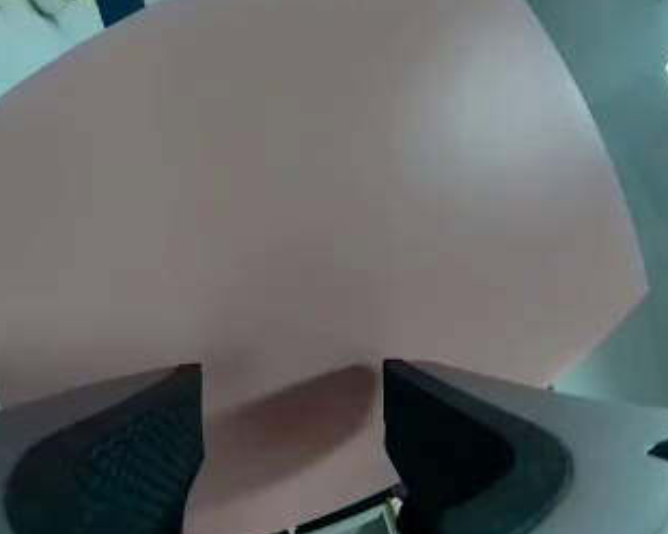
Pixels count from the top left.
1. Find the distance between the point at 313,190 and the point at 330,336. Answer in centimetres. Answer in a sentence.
The vector from the point at 313,190 to the point at 330,336 has a length of 4.6 cm.
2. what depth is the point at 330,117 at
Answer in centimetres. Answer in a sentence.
The depth at the point at 330,117 is 9.3 cm.
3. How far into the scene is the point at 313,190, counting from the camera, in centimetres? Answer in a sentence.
In this image, the depth of the point at 313,190 is roughly 9.6 cm.
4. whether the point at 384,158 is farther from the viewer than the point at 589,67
No
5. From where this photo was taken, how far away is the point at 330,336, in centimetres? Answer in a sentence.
The depth of the point at 330,336 is 10.4 cm.
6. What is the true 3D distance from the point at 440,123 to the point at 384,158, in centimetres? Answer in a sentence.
Between the point at 440,123 and the point at 384,158, the distance is 2.3 cm.
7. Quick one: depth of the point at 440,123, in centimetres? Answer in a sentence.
The point at 440,123 lies at roughly 9.9 cm from the camera.
